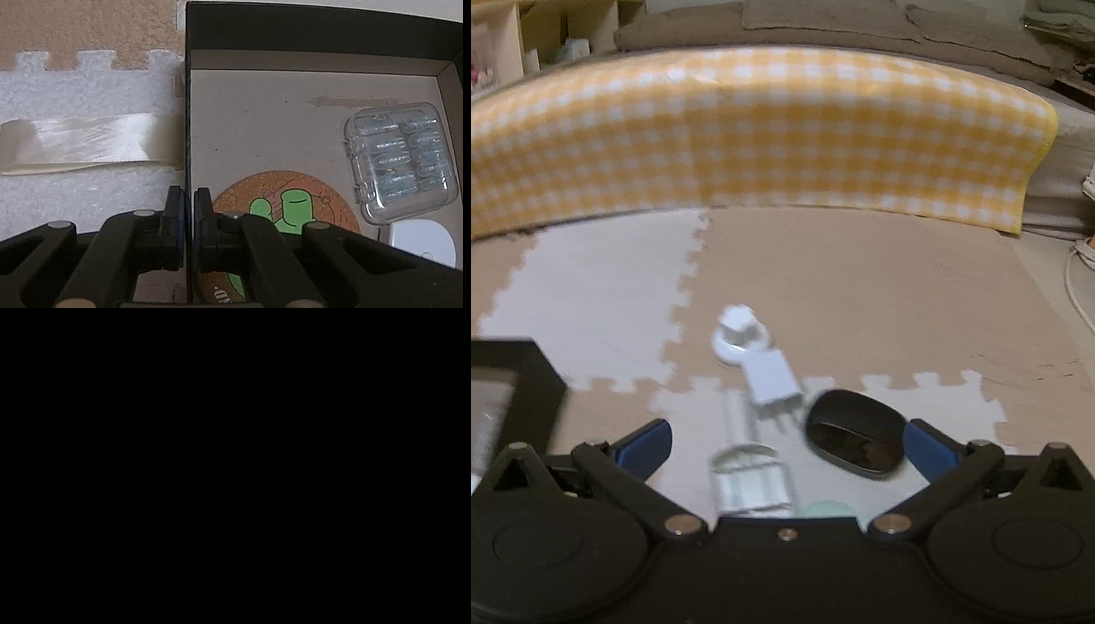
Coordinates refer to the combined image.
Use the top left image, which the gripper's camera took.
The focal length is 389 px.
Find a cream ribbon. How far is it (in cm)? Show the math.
Position in the image: (87, 145)
Edge pixels: (87, 118), (90, 168)
Size in pixels = √((90 − 87)² + (168 − 118)²) = 50 px
Real size ≈ 3.0 cm
Depth = focal length × real size ÷ size in pixels = 389 × 3.0 ÷ 50 = 23.3 cm
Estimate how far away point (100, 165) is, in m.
0.224
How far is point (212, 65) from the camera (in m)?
0.245
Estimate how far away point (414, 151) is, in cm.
21.8
